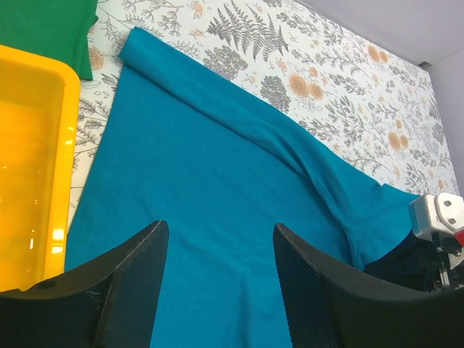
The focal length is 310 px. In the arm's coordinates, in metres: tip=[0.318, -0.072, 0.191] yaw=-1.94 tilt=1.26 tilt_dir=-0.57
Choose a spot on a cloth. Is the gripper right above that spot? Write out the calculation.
Cloth: pixel (196, 155)
Spot straight below the gripper: (121, 259)
Gap right in the picture ≈ 0.073 m
Gap up in the picture ≈ 0.125 m
Picture right, in the arm's axes = (cos(yaw), sin(yaw)) = (cos(-1.94), sin(-1.94)) = (-0.361, -0.933)
Picture up, in the arm's axes = (-sin(yaw), cos(yaw)) = (0.933, -0.361)
Move = gap right × picture right + gap up × picture up = 0.073 × (-0.361, -0.933) + 0.125 × (0.933, -0.361) = (0.090, -0.113) m
Target = tip + move = (0.318, -0.072) + (0.090, -0.113) = (0.408, -0.185) m
Length of the move = √(0.090² + (-0.113)²) = 0.144 m
Lined up (within 0.02 m)? 0.144 ≥ 0.02, so no
